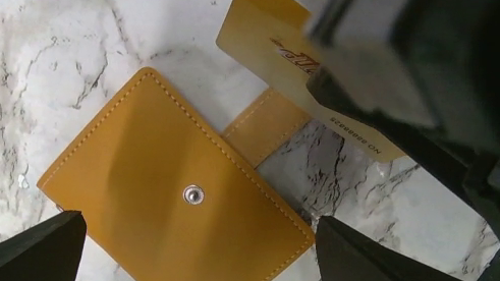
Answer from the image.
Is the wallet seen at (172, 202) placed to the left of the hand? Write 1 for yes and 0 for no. 1
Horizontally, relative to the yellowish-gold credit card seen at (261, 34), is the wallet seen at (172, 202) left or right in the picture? left
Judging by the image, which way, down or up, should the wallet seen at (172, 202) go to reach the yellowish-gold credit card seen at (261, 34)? up
